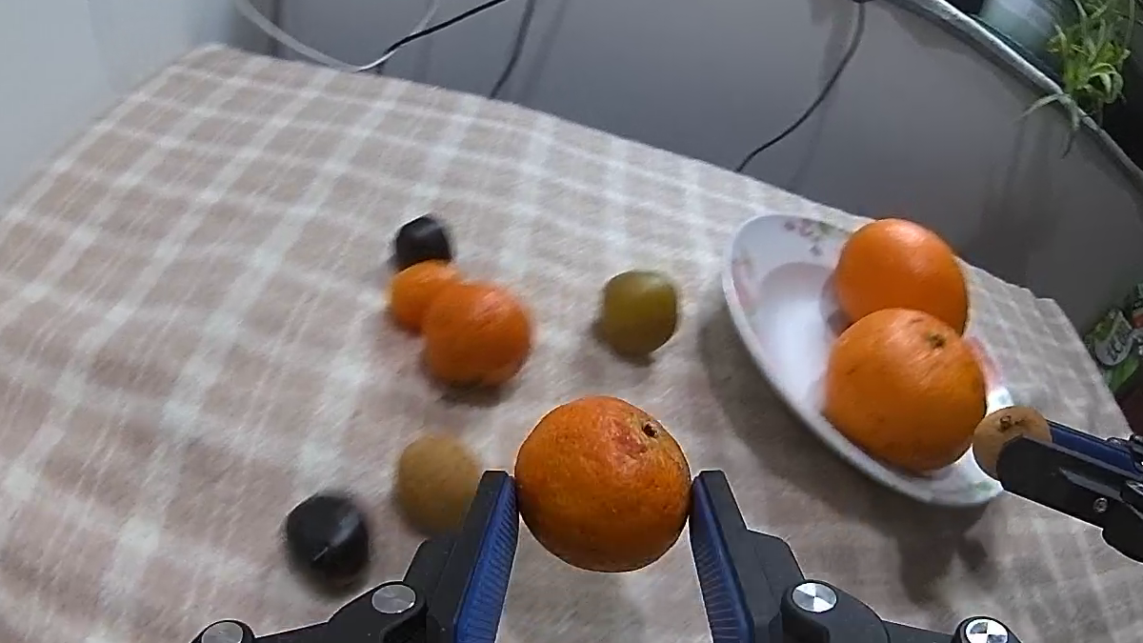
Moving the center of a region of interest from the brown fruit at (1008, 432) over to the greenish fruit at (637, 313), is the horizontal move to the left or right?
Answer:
left
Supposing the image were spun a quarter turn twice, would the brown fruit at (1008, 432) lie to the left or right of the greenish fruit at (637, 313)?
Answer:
left
